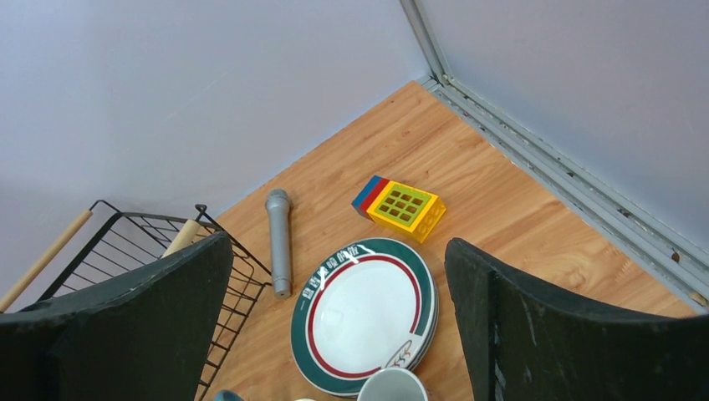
point [180, 83] distance to camera (cm)	67.2
point [492, 120] distance to camera (cm)	62.3
point [181, 267] distance to camera (cm)	10.7
point [266, 322] distance to camera (cm)	55.4
point [549, 176] distance to camera (cm)	48.8
point [109, 367] distance to camera (cm)	7.5
point [403, 73] z-depth (cm)	77.3
